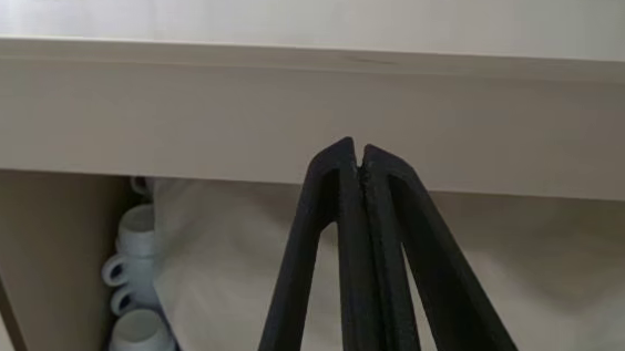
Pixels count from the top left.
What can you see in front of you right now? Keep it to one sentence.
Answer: My black gripper is in front of a pale shelf or cabinet, with white cups stacked at the left beside a large cream-coloured sheet or cover.
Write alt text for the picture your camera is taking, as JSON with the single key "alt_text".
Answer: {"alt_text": "A black robot gripper in front of a pale shelf holding stacked white cups and a large cream-coloured sheet"}
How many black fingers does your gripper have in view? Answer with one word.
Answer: Two
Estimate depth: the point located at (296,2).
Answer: ~48.4cm
